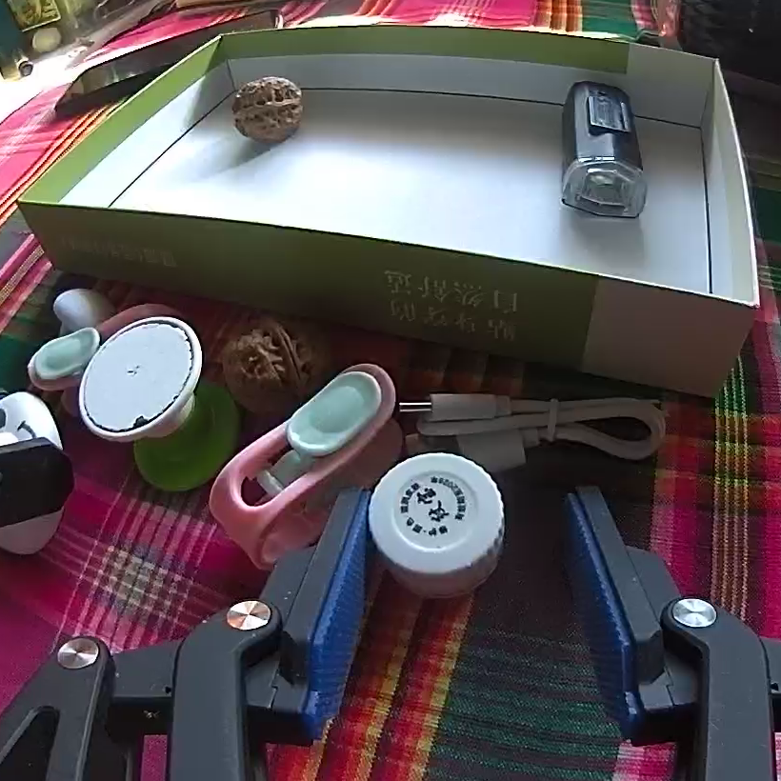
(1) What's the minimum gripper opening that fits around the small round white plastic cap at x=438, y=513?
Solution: I'd say 1.0 in.
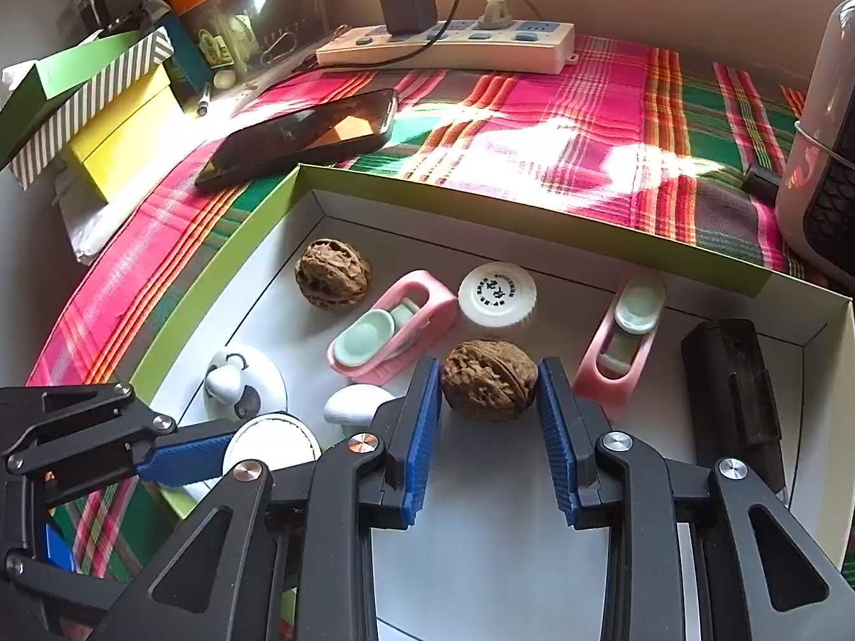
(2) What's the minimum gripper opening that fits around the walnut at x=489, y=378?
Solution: I'd say 1.1 in.
